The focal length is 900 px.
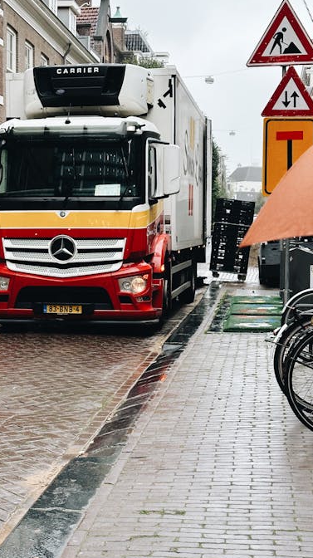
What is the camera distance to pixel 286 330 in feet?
20.6

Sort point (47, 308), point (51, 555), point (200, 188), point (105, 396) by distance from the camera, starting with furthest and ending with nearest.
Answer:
point (200, 188)
point (47, 308)
point (105, 396)
point (51, 555)

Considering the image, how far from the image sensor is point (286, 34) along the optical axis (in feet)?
27.6

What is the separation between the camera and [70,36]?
1401 inches

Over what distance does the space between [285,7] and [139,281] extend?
3.97 m

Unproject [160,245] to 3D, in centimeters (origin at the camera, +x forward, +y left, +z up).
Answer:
(1178, -5, 44)

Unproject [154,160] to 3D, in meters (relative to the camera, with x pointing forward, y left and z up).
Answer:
(11.39, 0.03, 1.51)

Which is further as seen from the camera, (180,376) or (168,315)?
(168,315)

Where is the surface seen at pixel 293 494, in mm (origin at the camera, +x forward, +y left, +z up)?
(4757, -718, -1128)

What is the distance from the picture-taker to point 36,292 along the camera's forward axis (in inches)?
440

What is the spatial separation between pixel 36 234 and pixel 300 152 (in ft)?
12.2

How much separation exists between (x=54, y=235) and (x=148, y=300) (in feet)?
4.62

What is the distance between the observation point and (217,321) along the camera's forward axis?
41.4ft

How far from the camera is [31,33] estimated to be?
1235 inches

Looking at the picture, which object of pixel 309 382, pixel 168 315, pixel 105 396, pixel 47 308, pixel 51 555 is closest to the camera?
pixel 51 555

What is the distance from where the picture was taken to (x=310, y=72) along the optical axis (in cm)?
7530

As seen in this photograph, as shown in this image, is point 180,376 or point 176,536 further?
point 180,376

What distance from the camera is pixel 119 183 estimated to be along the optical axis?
36.4 feet

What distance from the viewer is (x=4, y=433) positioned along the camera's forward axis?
635 centimetres

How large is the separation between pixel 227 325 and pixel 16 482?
7007mm

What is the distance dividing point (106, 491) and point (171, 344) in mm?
5665

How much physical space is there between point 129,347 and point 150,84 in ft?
12.6

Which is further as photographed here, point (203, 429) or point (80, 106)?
point (80, 106)
